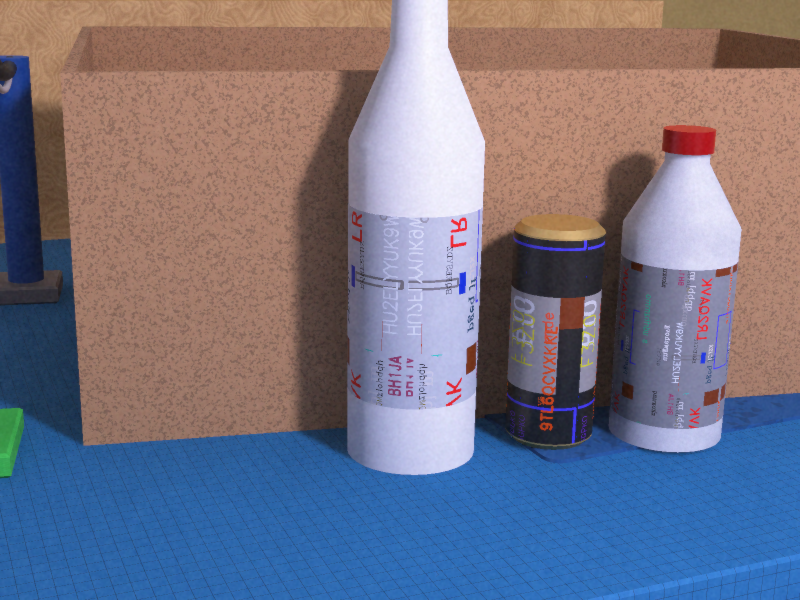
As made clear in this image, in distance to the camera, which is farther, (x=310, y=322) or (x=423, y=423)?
(x=310, y=322)

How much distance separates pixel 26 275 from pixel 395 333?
0.46 metres

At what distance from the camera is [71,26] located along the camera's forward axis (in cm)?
121.3

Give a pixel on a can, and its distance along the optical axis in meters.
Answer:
(554, 330), 0.691 meters

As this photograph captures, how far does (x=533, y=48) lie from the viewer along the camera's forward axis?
111.3cm

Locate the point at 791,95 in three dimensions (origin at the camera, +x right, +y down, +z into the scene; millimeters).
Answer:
(246, -129, 753)

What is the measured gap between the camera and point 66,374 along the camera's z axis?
0.83m

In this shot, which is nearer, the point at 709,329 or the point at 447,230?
the point at 447,230

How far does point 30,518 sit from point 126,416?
10.6 centimetres

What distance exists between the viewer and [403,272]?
0.65 metres

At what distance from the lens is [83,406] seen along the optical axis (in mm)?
709

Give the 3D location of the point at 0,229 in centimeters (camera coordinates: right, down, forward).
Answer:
(-41.3, -7.3, 123.9)

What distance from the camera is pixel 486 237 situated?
0.73m

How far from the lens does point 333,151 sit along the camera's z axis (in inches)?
27.53

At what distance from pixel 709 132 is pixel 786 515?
217 millimetres

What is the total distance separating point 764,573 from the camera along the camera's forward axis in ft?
1.95

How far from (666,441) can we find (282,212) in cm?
26.5
